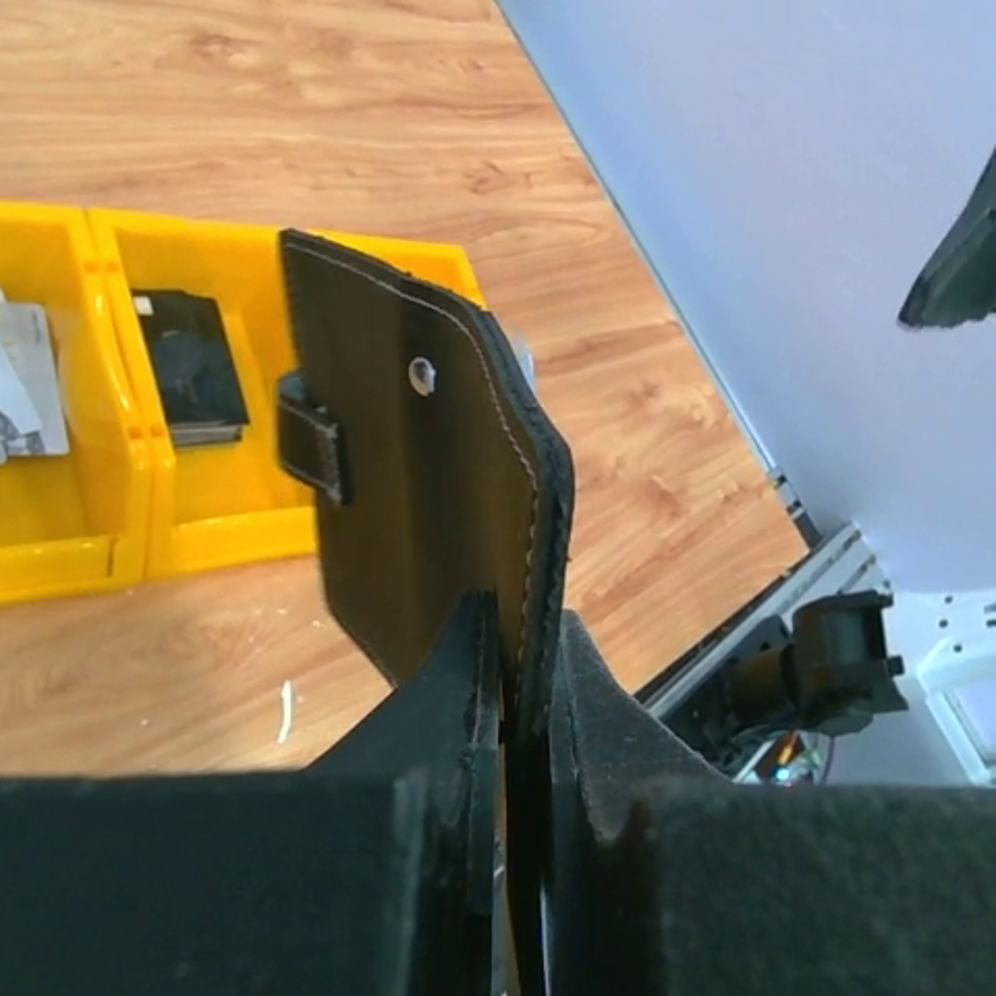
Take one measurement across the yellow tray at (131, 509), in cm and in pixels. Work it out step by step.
Physical span ≈ 18.3 cm
Opposite edges: (18, 204), (68, 593)
Apparent span = √((68 − 18)² + (593 − 204)²) = 392 px
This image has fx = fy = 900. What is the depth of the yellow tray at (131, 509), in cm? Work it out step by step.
Distance = focal length × physical span ÷ apparent span = 900 × 18.3 ÷ 392 = 42.0 cm
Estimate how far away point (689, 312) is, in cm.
97.2
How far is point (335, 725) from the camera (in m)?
0.50
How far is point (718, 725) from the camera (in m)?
0.68
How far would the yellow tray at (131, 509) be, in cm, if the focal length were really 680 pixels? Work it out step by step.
Distance = focal length × physical span ÷ apparent span = 680 × 18.3 ÷ 392 = 31.7 cm
